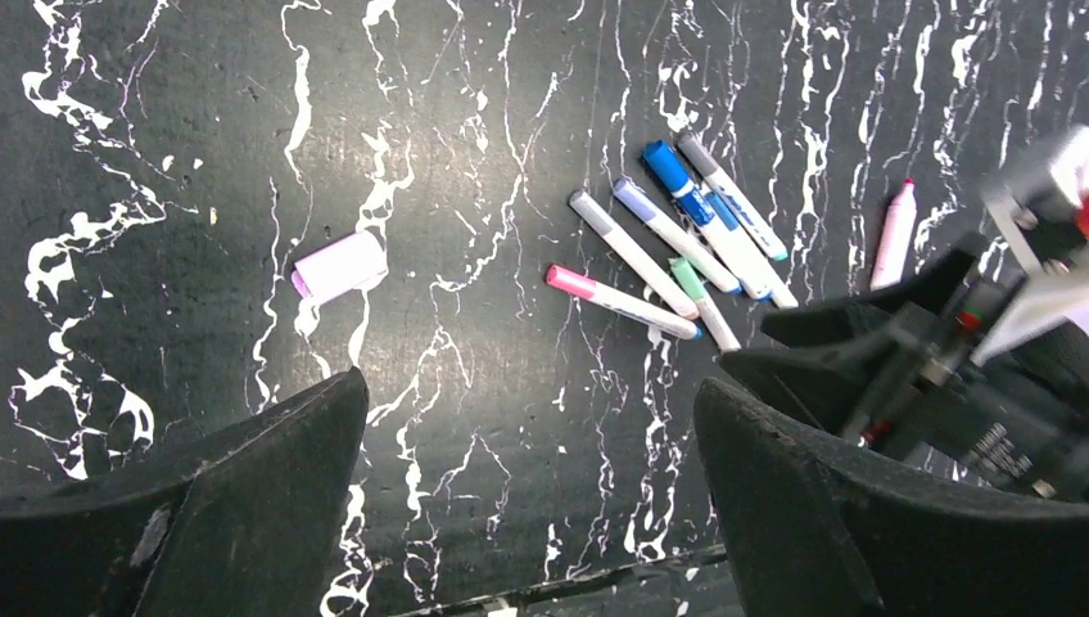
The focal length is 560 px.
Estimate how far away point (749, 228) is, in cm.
38.9
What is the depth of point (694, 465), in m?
0.415
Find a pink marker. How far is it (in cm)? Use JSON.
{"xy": [569, 282], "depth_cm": 33.5}
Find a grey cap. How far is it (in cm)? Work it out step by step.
Position in the image: (690, 147)
Opposite edges: (681, 135), (712, 172)
Span in the image = sqrt((712 - 681)^2 + (172 - 135)^2) = 48 px
Physical span: about 3.3 cm
Distance = focal length * physical span / span in the image = 560 * 3.3 / 48 = 38.5 cm
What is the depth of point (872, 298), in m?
0.281
